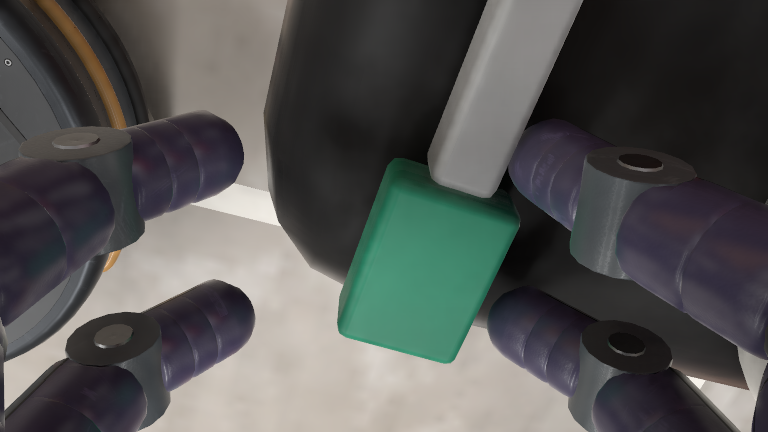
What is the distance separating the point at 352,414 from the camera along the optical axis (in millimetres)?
1211

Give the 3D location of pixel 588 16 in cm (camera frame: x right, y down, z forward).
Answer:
(4.5, -4.4, 14.0)

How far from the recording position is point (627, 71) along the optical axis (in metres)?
0.145

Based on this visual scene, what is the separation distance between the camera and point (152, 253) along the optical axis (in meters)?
1.051

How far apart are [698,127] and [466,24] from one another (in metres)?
0.062

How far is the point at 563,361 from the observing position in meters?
0.143

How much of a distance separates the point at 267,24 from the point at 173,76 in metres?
0.161

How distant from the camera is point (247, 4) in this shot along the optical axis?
2.890 feet

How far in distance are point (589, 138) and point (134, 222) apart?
3.63 inches

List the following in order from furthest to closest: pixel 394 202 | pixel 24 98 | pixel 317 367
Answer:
pixel 317 367 > pixel 24 98 > pixel 394 202

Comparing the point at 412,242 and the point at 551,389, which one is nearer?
the point at 412,242

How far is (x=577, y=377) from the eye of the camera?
0.464 feet

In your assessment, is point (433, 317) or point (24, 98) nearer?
point (433, 317)

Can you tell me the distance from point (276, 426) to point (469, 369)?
1.280ft

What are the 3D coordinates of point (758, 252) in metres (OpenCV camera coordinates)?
(0.054, 0.005, 0.090)

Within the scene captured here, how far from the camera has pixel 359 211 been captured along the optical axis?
0.166 m

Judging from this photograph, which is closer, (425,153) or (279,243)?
(425,153)

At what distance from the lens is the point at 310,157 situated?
0.168 m

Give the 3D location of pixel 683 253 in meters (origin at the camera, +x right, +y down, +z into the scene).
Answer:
(0.047, 0.006, 0.099)

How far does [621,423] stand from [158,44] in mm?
907

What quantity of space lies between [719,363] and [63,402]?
0.583 feet

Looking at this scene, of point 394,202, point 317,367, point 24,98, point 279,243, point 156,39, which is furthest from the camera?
point 317,367

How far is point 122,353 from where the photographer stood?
131mm
